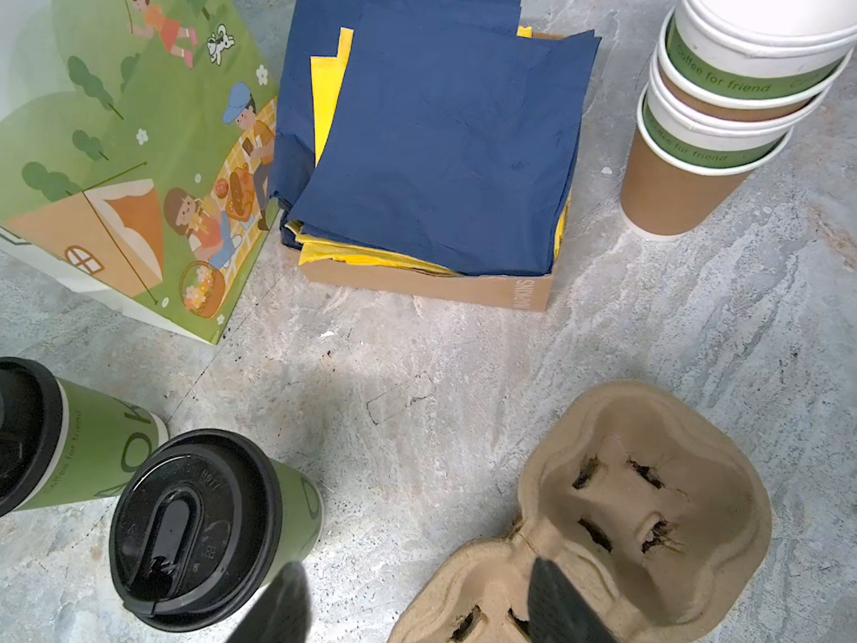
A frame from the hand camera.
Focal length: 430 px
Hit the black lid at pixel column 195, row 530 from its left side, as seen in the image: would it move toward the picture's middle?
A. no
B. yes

B

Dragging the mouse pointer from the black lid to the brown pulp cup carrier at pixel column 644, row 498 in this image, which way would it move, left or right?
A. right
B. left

A

